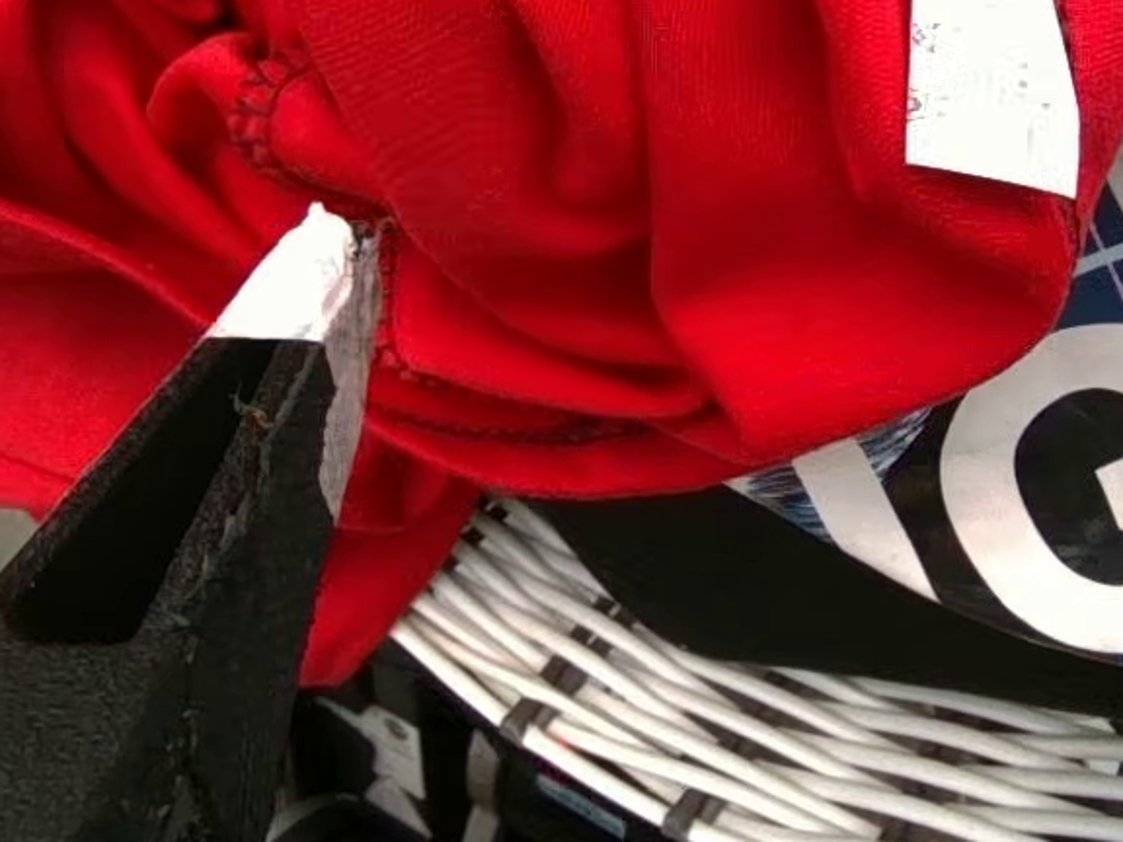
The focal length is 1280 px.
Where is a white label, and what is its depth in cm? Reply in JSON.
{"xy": [989, 65], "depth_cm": 11.9}
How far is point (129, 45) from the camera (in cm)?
18.3
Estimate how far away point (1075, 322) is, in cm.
16.7
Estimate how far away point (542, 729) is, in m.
0.279
